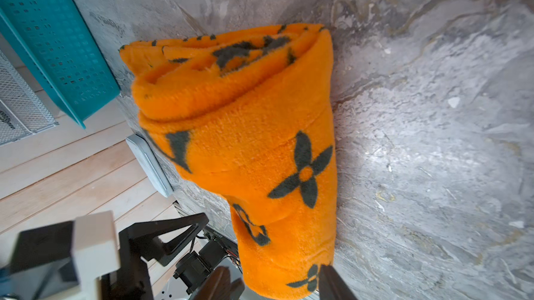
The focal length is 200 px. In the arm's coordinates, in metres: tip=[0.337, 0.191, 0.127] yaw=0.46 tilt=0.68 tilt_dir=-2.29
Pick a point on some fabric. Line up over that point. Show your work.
Fabric: pixel (230, 93)
Going straight down, the gripper lands at: (364, 150)
Error right in the image ~ -0.048 m
Error up in the image ~ 0.063 m
Image right, in the arm's axes = (cos(yaw), sin(yaw)) = (cos(0.46), sin(0.46)) = (0.896, 0.444)
Image up, in the arm's axes = (-sin(yaw), cos(yaw)) = (-0.444, 0.896)
Move = error right * image right + error up * image up = -0.048 * (0.896, 0.444) + 0.063 * (-0.444, 0.896) = (-0.071, 0.035) m
Goal = tip + move = (0.337, 0.191) + (-0.071, 0.035) = (0.266, 0.226) m
Distance to move = sqrt((-0.071)**2 + 0.035**2) = 0.079 m
Lined up before moving (within 0.02 m)? 0.079 >= 0.02, so no
